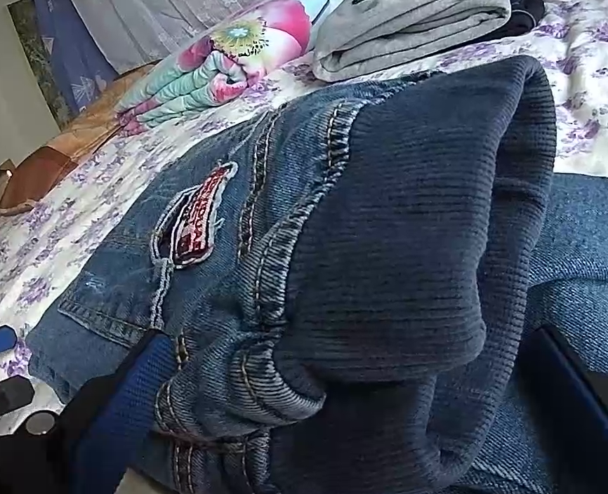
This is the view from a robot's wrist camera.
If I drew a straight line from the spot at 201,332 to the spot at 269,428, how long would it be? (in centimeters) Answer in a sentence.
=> In the real scene, the spot at 201,332 and the spot at 269,428 are separated by 2.9 cm, point to point.
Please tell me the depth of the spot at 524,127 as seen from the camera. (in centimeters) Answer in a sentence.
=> The camera's distance to the spot at 524,127 comes out to 9.8 cm.
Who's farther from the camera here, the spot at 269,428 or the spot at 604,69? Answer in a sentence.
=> Depth comparison of the spot at 269,428 and the spot at 604,69: the farther is the spot at 604,69.
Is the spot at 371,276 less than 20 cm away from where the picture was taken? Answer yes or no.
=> Yes
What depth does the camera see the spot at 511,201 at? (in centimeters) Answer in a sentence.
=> The camera depth at the spot at 511,201 is 9.7 cm.
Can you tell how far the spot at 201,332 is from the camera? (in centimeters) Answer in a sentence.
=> The range from the camera to the spot at 201,332 is 10.6 cm.
